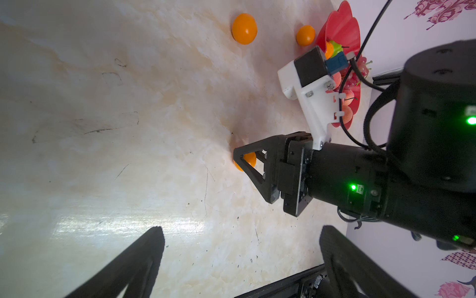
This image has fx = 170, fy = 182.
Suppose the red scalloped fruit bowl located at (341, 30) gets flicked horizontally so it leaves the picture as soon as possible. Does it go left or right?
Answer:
right
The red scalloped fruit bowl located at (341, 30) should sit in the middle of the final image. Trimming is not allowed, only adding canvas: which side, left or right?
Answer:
right
